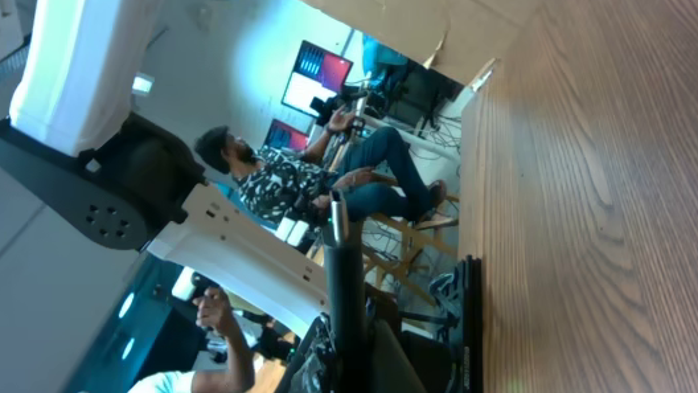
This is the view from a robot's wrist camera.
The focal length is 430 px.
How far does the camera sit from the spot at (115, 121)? 33 cm.
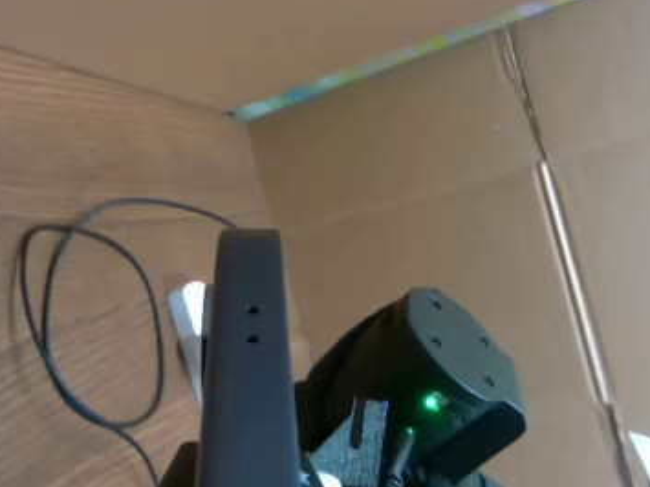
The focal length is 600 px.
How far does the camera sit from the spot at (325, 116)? 101 cm.
